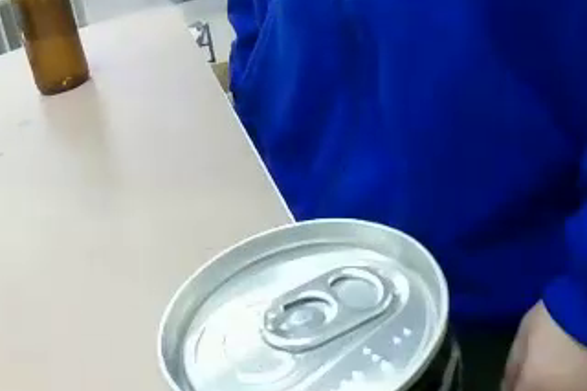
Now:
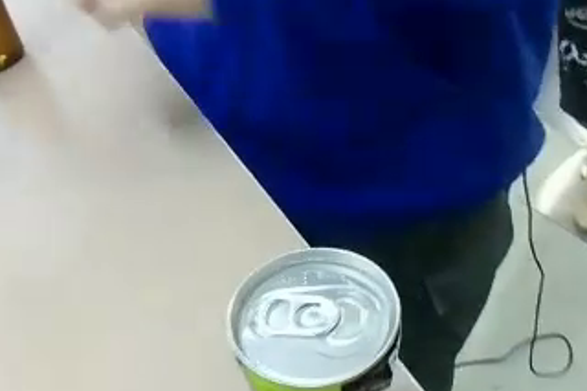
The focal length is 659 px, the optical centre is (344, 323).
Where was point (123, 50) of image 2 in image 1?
[195, 87]
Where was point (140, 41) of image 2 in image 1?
[216, 80]
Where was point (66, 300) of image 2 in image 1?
[46, 363]
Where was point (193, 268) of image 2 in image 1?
hidden
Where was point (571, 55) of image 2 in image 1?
out of view
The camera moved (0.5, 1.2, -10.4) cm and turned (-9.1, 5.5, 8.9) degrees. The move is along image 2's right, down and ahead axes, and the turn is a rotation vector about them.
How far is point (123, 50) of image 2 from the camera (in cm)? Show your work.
Match in image 1: (195, 87)
Lens distortion: too large to triangulate
Depth by eye: about 56.5 cm
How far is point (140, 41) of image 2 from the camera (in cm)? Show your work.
Match in image 1: (216, 80)
Lens distortion: too large to triangulate
Depth by eye: about 57.3 cm
